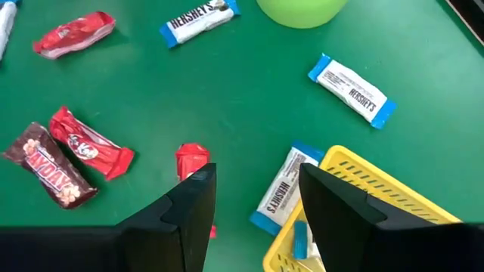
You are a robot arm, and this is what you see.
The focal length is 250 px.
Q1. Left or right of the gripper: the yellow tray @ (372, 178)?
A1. Right.

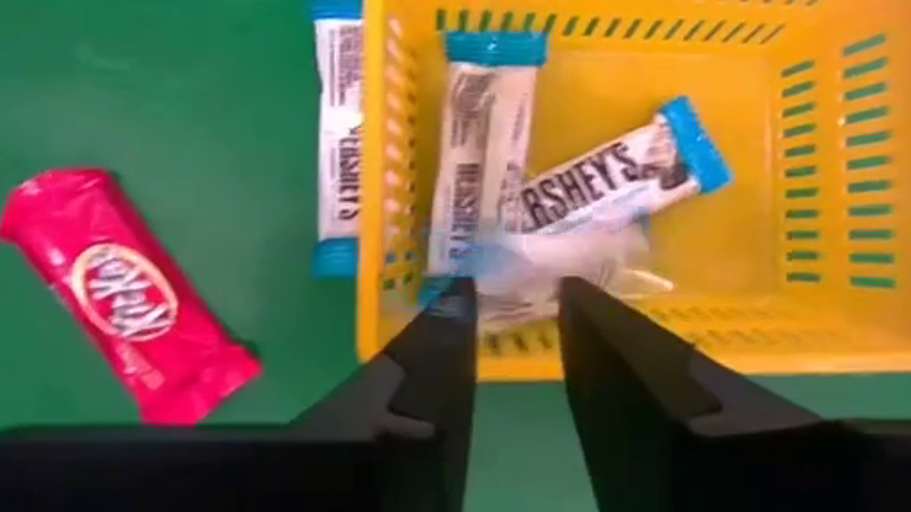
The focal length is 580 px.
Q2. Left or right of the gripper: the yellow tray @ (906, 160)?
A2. Right.

